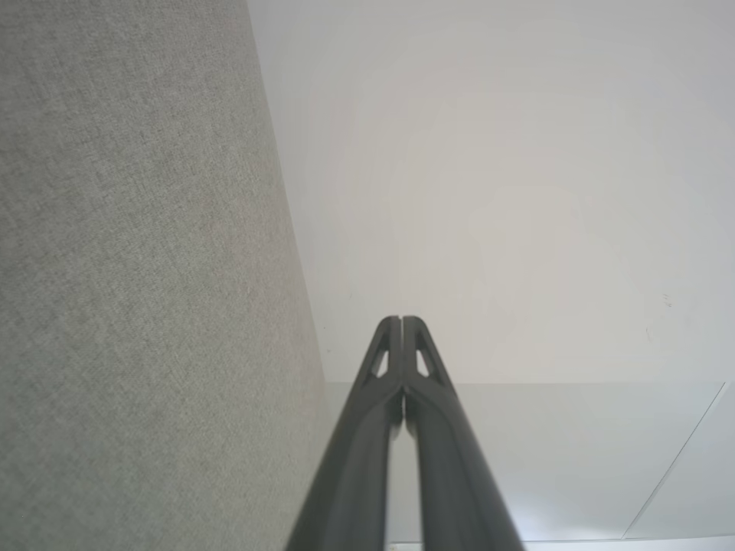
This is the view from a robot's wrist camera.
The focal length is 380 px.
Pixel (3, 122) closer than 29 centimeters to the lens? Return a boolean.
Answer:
true
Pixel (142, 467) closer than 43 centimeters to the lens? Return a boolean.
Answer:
true
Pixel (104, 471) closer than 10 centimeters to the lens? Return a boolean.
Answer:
false
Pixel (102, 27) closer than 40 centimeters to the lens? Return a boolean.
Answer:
true
